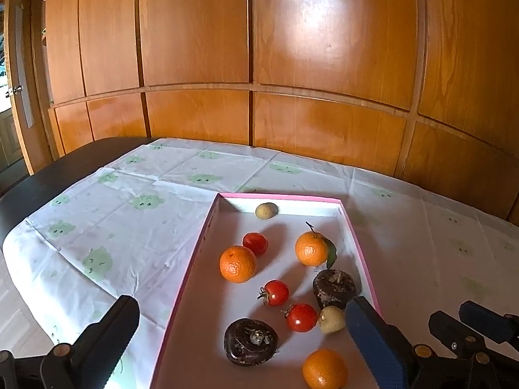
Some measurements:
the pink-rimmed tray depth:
0.175 m
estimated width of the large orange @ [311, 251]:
0.037 m
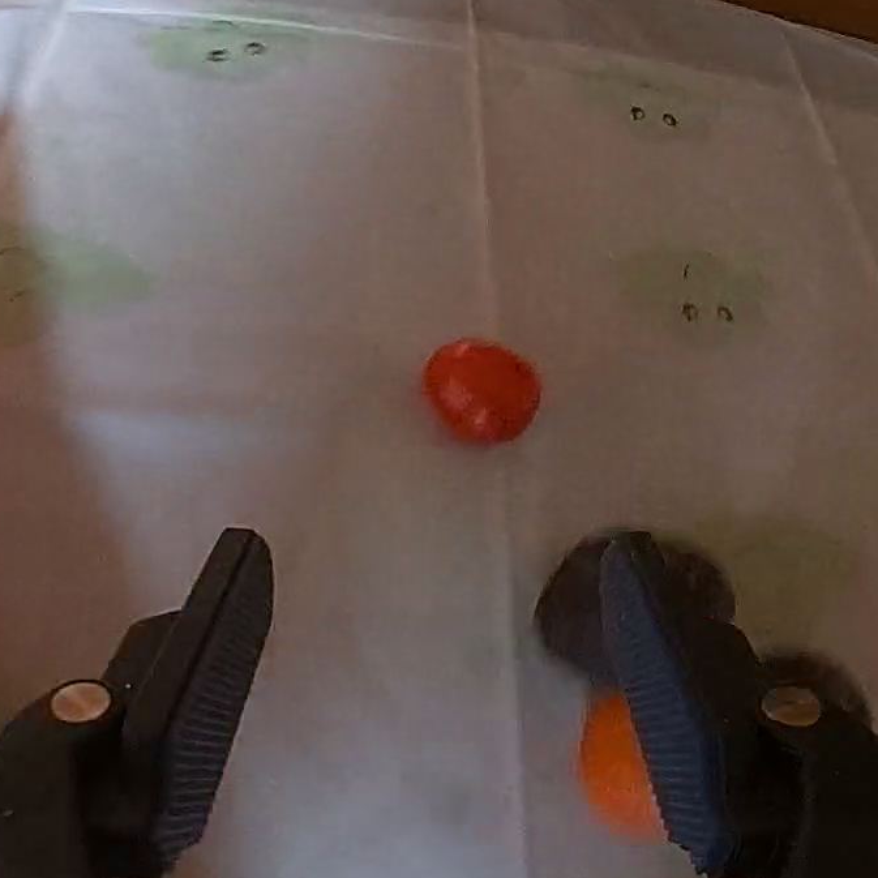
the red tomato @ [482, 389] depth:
0.199 m
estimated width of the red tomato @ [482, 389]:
0.030 m
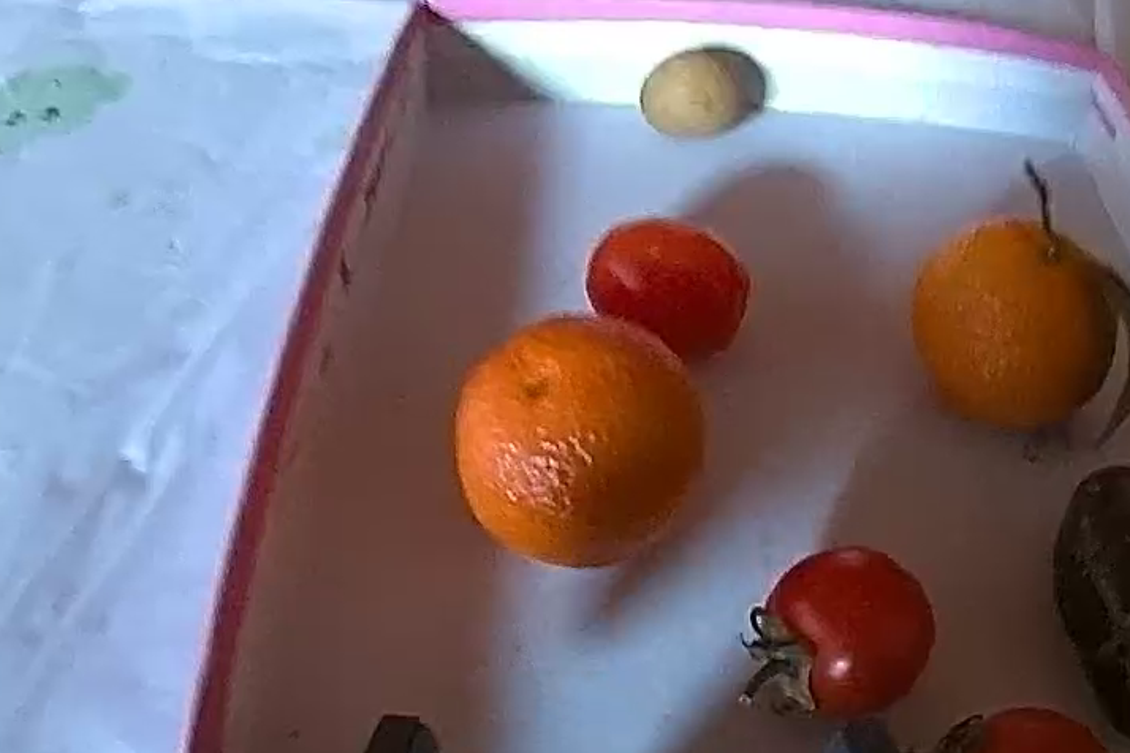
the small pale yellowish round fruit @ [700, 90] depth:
0.220 m
